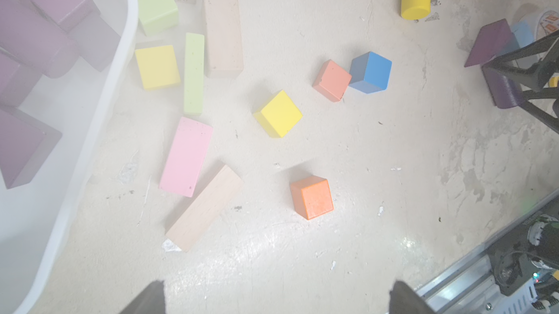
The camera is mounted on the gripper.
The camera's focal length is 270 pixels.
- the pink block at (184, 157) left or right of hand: left
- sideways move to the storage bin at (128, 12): left by 9 cm
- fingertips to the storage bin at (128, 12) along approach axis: 12 cm
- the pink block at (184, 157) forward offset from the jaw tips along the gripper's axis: 13 cm
